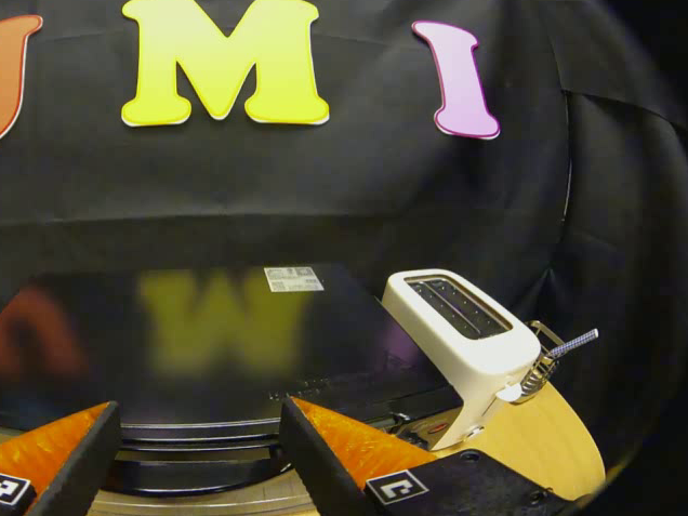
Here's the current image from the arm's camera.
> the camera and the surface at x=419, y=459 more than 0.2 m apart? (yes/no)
No.
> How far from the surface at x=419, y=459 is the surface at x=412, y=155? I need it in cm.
63 cm.
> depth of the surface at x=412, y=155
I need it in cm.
64 cm.
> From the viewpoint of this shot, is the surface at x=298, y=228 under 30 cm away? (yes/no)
No.
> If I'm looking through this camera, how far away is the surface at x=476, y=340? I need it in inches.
13 in.
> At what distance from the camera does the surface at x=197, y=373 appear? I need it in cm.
18 cm.
